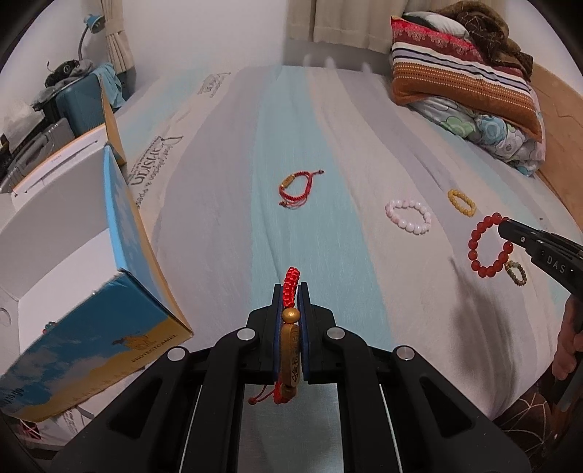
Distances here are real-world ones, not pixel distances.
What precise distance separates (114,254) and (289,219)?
0.211 metres

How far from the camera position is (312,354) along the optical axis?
69 mm

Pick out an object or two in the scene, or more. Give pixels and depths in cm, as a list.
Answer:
- glossy blue-and-yellow cardboard box (120, 284): 9.4 cm
- gold oblong charm (290, 349): 8.8 cm

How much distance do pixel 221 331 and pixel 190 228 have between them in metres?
0.141

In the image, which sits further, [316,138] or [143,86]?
[143,86]

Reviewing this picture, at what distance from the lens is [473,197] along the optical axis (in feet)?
1.173

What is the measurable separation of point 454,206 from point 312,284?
1.039 ft

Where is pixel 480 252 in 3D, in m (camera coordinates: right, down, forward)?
(0.310, 0.021, 0.267)

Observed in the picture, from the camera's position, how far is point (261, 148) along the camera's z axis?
40.0 cm

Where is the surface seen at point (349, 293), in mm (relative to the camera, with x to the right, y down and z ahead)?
(63, 57, 226)

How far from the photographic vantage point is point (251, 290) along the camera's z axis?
0.221m

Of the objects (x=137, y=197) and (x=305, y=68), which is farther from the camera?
(x=305, y=68)

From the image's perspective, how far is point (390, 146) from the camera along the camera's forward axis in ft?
1.487

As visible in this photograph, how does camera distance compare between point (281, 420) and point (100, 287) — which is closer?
point (100, 287)

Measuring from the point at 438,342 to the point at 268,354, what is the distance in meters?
0.224

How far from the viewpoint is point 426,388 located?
0.047m

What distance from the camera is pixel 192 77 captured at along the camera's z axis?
0.755 meters

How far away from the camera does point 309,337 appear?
7.6 centimetres
